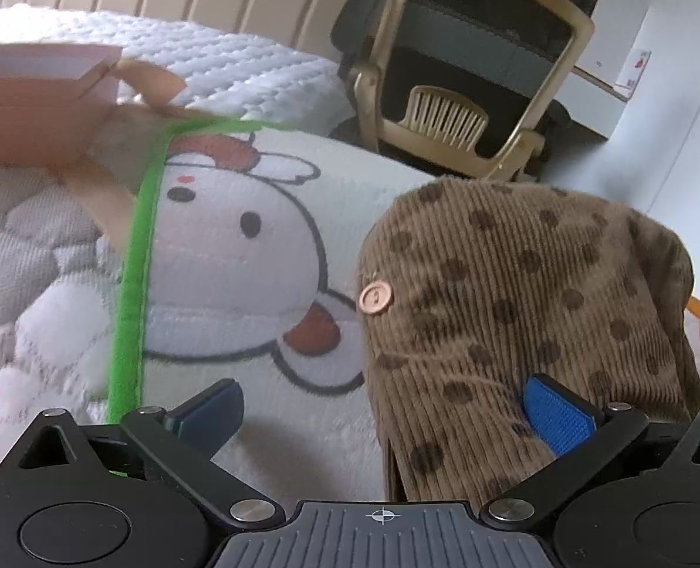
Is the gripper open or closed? The gripper is open.
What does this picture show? It shows a gripper's view of a spotted brown corduroy item beside a cartoon-printed mat on quilted bedding.
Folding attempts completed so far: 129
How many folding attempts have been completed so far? 129 folding attempts have been completed so far.
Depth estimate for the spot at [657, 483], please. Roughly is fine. 2 inches
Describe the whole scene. A brown corduroy item with dark spots and a button sits in front of a robot gripper, next to a pale mat with a cartoon animal face and a green edge. The mat lies on quilted bedding, with a pinkish open box to the left. A tan plastic chair and a white wall are in the background.
